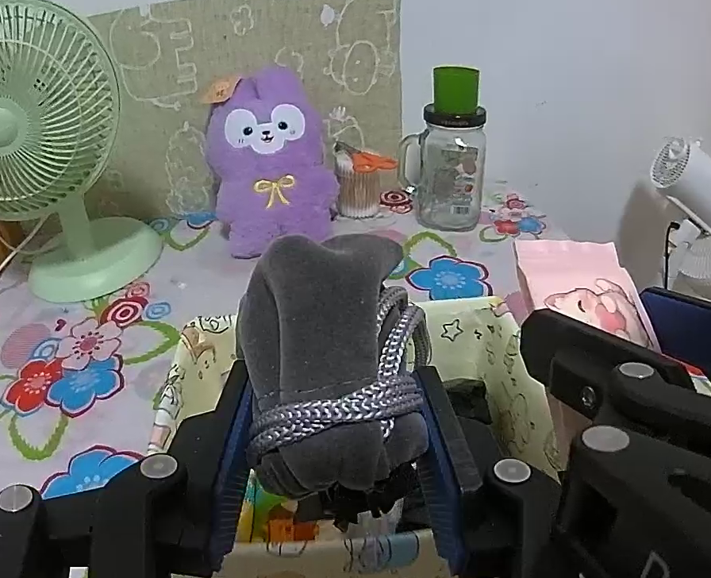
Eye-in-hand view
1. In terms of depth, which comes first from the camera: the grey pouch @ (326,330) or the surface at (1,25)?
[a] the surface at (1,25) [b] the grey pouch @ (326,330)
b
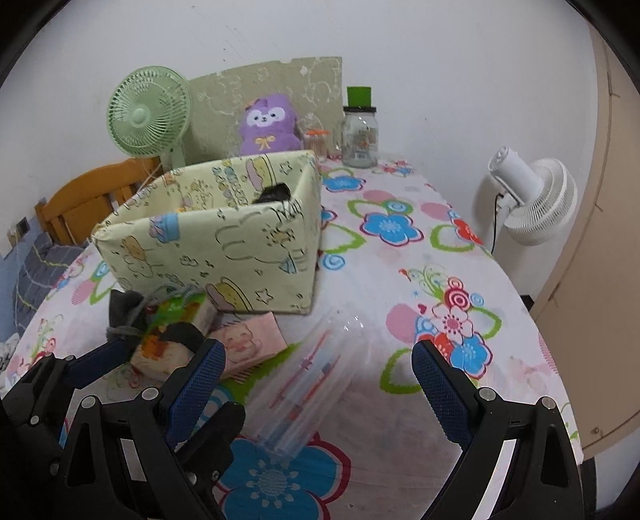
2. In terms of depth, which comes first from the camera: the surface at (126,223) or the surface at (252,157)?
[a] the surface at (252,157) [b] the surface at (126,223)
b
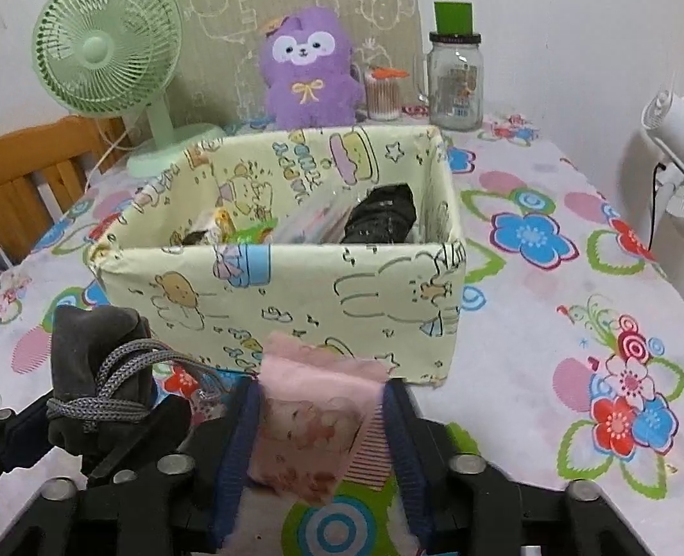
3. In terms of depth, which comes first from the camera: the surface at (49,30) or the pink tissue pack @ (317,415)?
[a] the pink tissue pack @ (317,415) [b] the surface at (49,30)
a
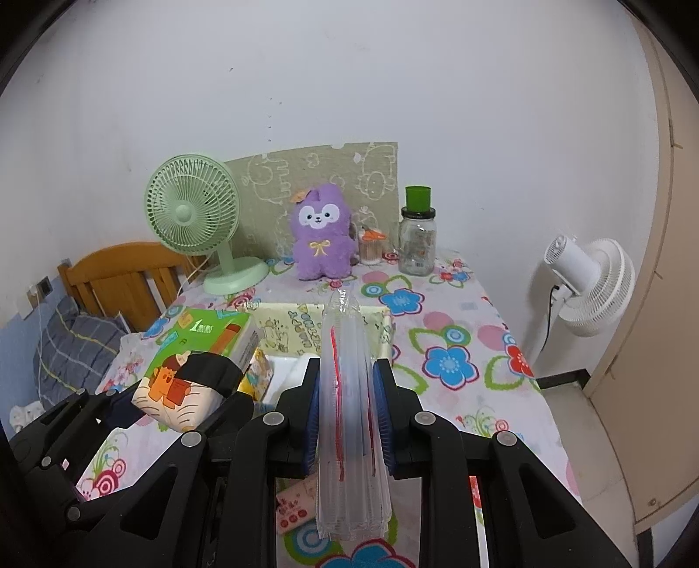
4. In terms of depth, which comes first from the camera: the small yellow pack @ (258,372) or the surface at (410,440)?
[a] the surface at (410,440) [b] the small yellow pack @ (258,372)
a
